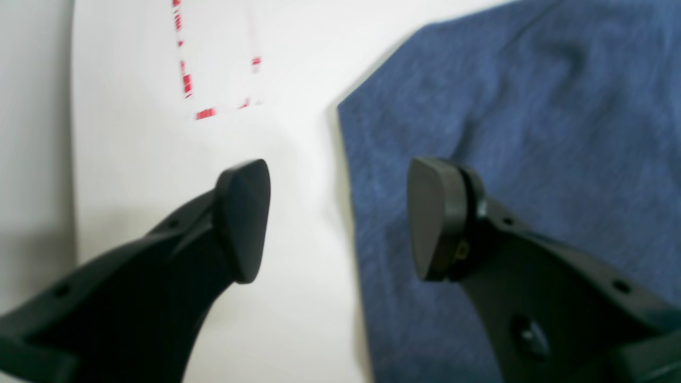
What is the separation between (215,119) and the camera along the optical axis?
0.870 feet

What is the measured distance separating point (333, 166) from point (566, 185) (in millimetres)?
170

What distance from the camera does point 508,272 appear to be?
72mm

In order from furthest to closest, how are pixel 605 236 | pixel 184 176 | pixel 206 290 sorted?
1. pixel 184 176
2. pixel 605 236
3. pixel 206 290

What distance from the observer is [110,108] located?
0.966ft

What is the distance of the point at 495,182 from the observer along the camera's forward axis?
0.690 feet

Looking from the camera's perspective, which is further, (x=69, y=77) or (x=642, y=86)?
(x=69, y=77)

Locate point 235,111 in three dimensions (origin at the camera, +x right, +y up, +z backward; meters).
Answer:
(-0.100, 0.075, -0.260)

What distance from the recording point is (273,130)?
25.5 centimetres

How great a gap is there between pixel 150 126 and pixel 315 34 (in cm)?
18.4

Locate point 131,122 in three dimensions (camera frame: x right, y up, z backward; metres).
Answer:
(-0.216, 0.072, -0.289)

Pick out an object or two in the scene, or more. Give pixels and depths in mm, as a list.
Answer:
- T-shirt (532, 133): 206 mm

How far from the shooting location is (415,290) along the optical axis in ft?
0.720

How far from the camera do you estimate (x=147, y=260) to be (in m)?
0.062

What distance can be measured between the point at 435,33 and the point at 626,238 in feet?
0.641

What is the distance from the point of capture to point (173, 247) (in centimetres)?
7.0

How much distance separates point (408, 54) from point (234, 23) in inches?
6.44

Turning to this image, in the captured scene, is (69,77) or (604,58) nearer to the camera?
(604,58)
